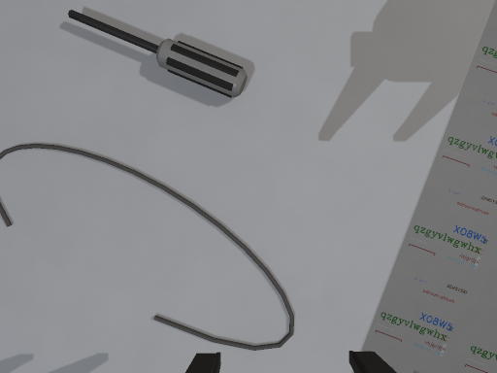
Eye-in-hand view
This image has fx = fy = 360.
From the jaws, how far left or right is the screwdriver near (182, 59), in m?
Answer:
0.060 m to the left
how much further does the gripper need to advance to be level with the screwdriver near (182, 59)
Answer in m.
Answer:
0.135 m
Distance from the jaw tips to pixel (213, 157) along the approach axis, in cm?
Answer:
15.5 cm
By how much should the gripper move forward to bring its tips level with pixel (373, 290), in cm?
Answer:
14.9 cm
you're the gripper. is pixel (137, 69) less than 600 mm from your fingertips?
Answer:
yep
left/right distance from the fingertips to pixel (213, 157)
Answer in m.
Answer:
0.041 m to the left
